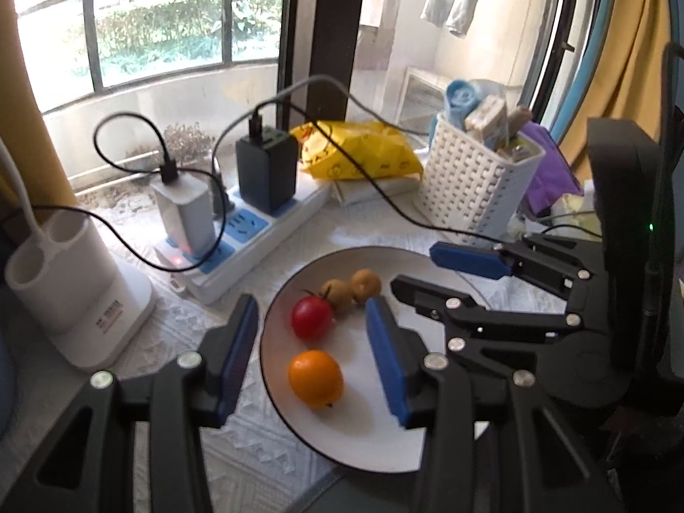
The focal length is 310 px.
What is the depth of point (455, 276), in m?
0.23
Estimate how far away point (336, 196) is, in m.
0.32
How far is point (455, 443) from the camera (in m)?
0.05
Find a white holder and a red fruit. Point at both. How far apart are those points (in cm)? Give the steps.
White holder: at (89, 300), depth ≈ 19.0 cm
Red fruit: at (312, 314), depth ≈ 19.8 cm
Gap across the image ≈ 17.7 cm
Depth gap = 19.8 − 19.0 = 0.8 cm
Straight-line distance = √(gap across the image² + depth gap²) = √(17.7² + 0.8²) = 17.7 cm
